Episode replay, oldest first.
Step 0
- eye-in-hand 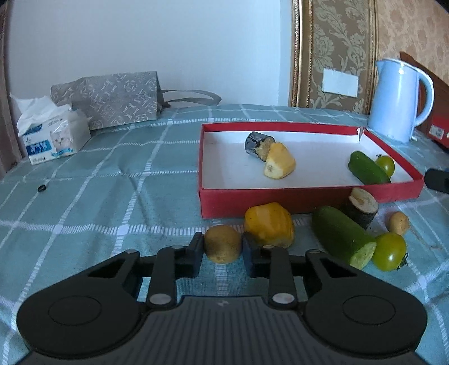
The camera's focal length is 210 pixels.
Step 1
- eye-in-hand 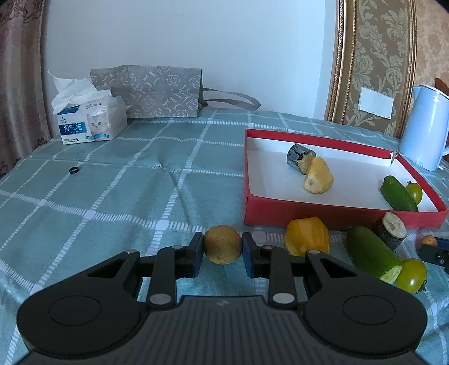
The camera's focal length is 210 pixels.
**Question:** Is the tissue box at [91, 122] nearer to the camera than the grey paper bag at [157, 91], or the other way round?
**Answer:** The tissue box.

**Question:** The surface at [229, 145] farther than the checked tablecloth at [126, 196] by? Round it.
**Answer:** 5 inches.

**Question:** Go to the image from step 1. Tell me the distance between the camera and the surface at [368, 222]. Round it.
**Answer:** 7 inches.

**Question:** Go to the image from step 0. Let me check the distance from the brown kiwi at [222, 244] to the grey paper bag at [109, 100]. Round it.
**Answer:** 18 inches.

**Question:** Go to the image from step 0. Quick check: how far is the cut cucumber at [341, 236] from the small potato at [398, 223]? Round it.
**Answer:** 3 inches.

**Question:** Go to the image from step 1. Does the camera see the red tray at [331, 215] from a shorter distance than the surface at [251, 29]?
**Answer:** Yep.

